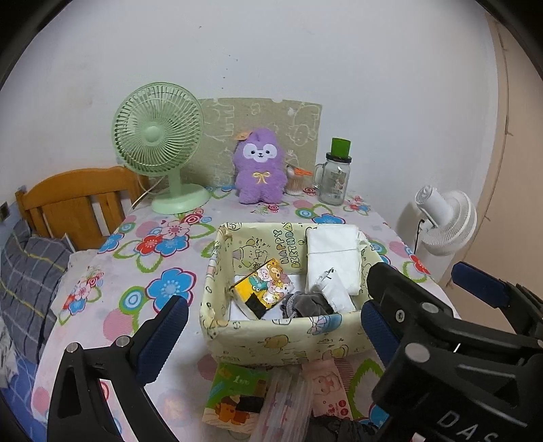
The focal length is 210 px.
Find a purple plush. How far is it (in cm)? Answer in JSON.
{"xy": [259, 160], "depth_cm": 53.0}
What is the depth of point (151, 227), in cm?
44.0
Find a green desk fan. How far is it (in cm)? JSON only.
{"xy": [157, 128], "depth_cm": 33.5}
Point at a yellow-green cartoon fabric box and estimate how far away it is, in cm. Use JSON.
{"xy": [244, 246], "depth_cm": 29.0}
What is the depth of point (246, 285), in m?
0.249
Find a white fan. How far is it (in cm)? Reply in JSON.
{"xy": [449, 226], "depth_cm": 58.2}
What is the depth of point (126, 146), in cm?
34.6
